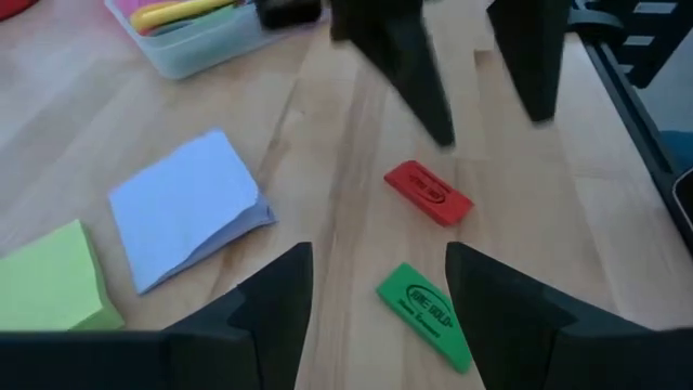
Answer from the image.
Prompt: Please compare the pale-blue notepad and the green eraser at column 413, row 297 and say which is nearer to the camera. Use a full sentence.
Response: Looking at the pale-blue notepad and the green eraser at column 413, row 297, the camera sits closer to the green eraser.

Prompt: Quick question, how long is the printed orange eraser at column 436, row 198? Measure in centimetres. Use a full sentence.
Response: Tip to tip, the printed orange eraser at column 436, row 198 measures about 4.8 cm.

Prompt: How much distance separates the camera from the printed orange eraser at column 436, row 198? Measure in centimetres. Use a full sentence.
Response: In camera coordinates, the printed orange eraser at column 436, row 198 has a depth of 19.1 cm.

